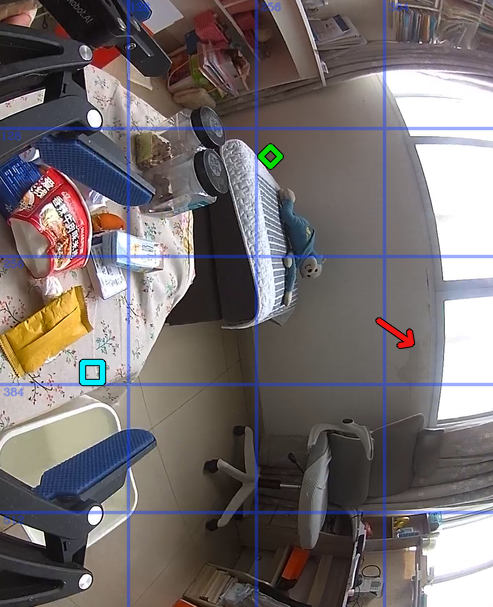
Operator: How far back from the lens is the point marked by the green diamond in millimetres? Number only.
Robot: 1305
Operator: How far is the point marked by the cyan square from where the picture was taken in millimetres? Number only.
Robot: 348
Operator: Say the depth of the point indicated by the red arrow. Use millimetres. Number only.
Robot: 1184
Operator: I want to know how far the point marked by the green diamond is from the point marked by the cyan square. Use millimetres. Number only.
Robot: 1348
